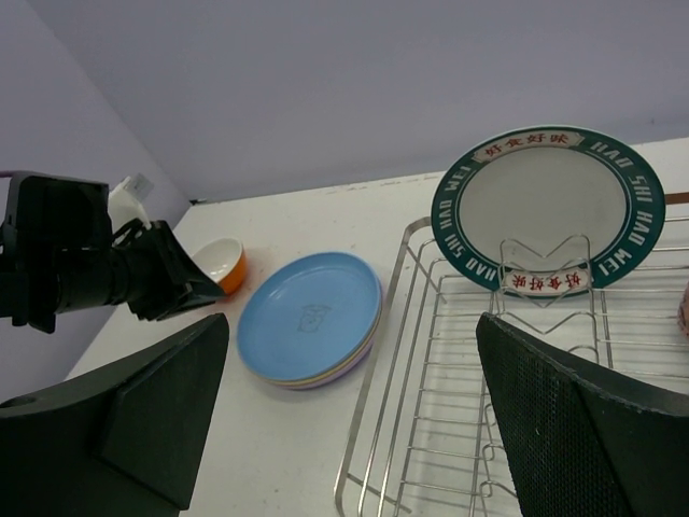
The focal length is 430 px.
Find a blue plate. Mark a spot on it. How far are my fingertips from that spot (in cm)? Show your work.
Where the fingertips would meet: at (349, 316), depth ≈ 14.9 cm
Blue plate: at (312, 312), depth ≈ 55.8 cm
Ahead = object depth − fingertip depth = 55.8 − 14.9 = 40.9 cm
Right of the fingertips ≈ -5.2 cm
Down from the fingertips ≈ 4.5 cm
Distance = √(ahead² + right² + down²) = √(40.9² + (-5.2)² + 4.5²) = 41.5 cm
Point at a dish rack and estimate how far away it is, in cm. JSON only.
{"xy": [424, 452], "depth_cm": 40.4}
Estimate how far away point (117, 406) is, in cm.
8.1
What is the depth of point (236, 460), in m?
0.476
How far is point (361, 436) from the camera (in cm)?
43.9
